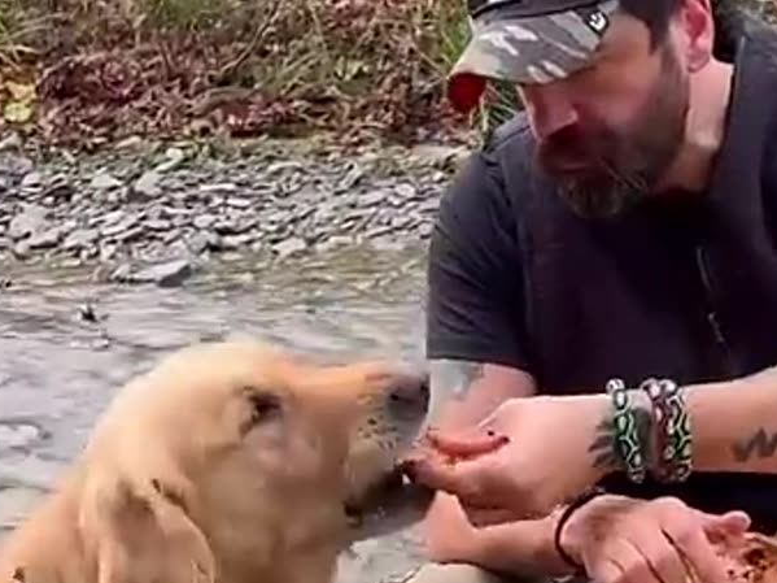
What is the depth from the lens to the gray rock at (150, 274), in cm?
826.6
